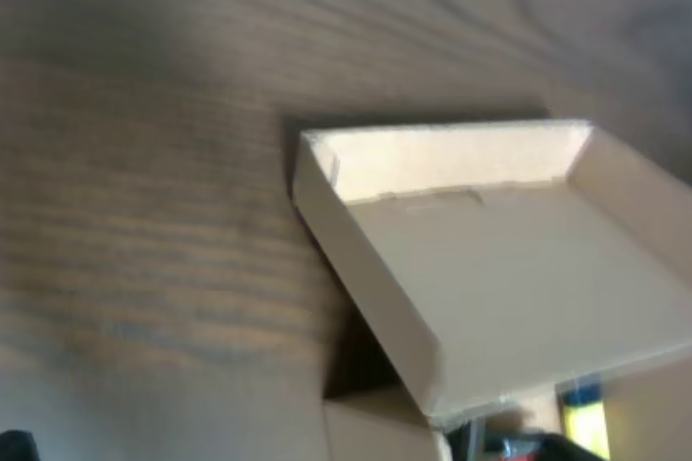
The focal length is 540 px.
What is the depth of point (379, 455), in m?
0.24
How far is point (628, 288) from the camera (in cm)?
27.7
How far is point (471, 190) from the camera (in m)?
0.32
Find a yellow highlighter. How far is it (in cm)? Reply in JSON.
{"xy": [580, 402], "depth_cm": 33.4}
